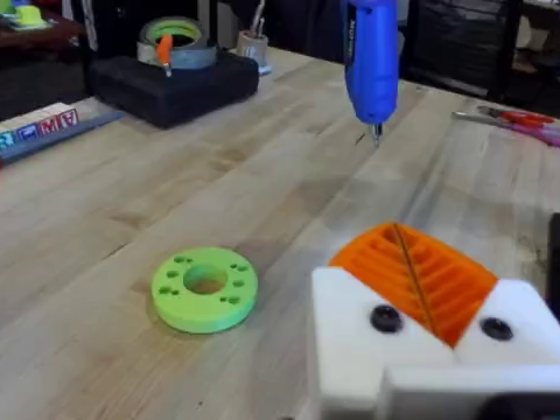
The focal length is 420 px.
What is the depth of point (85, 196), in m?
0.48
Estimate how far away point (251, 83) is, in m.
0.75
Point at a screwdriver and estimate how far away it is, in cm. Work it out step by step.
Location: (371, 58)
Edge pixels: (345, 72), (397, 70)
Span in pixels = √((397 − 345)² + (72 − 70)²) = 52 px
Real span ≈ 4.2 cm
Distance = focal length × real span ÷ span in pixels = 420 × 4.2 ÷ 52 = 33.9 cm
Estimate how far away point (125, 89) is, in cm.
62.8
